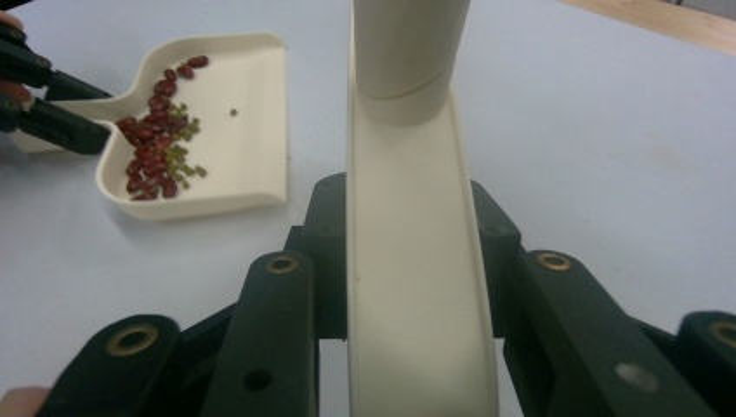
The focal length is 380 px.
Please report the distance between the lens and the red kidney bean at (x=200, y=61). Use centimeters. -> 30.5 centimetres
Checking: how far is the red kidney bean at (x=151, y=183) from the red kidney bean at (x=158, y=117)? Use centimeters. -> 6.4 centimetres
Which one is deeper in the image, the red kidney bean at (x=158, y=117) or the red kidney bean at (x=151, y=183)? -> the red kidney bean at (x=158, y=117)
